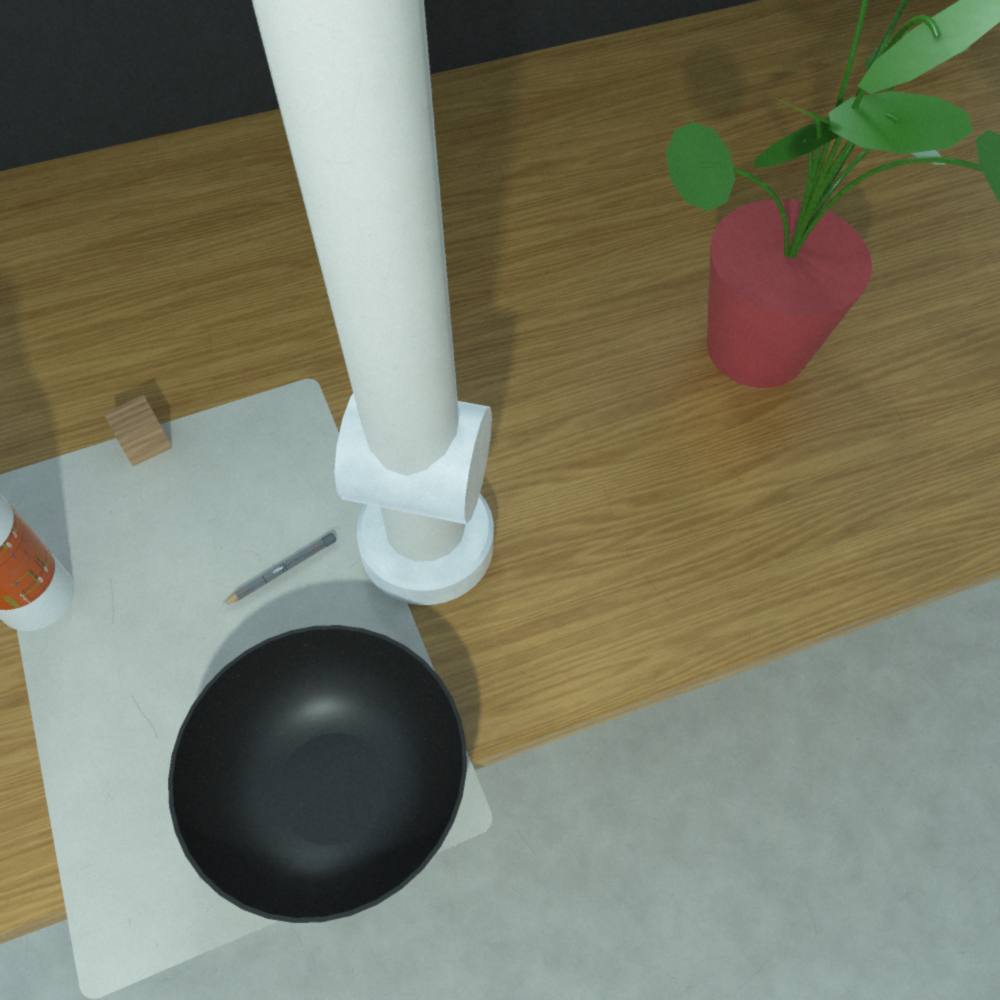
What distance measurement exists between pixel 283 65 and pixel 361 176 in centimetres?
5.5

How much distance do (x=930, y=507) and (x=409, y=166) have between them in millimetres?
596

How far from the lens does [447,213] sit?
998mm

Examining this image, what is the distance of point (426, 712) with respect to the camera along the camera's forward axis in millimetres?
692

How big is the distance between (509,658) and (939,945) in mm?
1022

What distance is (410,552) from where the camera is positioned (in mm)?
743

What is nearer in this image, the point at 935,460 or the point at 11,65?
the point at 935,460

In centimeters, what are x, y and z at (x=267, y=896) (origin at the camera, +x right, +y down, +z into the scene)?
(-15.1, 25.7, 62.5)

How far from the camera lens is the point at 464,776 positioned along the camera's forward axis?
634 mm

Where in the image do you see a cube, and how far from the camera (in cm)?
[137,430], 81.2 cm

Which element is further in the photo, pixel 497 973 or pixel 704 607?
pixel 497 973

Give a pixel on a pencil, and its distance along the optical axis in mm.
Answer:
(281, 568), 779 mm

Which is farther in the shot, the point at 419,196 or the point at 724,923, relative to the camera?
the point at 724,923

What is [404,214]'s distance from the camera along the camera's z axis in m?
0.434

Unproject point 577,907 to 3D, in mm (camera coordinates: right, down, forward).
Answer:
(113, 592, 1400)

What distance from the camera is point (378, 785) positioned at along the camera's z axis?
0.695 meters

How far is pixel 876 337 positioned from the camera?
3.011ft

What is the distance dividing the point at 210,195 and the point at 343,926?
1008 mm

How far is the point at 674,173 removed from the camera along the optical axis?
726 millimetres
